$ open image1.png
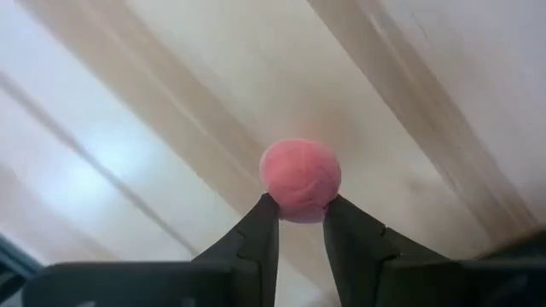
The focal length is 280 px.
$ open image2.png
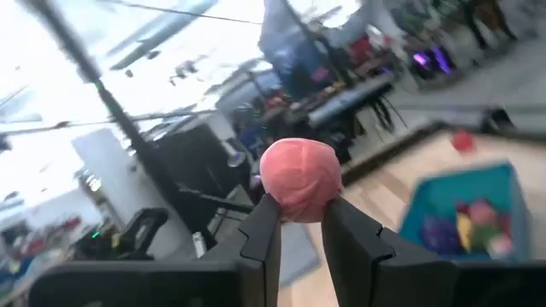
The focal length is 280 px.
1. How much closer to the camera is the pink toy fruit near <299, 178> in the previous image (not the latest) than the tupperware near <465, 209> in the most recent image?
29.4 centimeters
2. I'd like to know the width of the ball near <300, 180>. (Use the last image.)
About 3.0 centimeters
